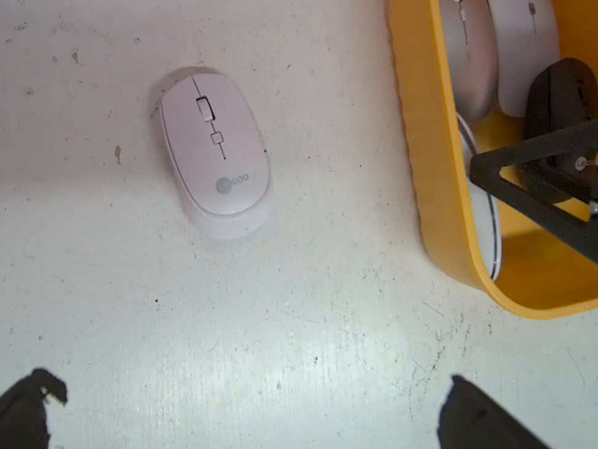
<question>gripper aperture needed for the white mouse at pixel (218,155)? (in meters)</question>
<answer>0.056 m.</answer>
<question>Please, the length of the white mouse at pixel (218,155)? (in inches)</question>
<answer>3.9 in.</answer>
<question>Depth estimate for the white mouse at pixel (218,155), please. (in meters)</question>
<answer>0.244 m.</answer>
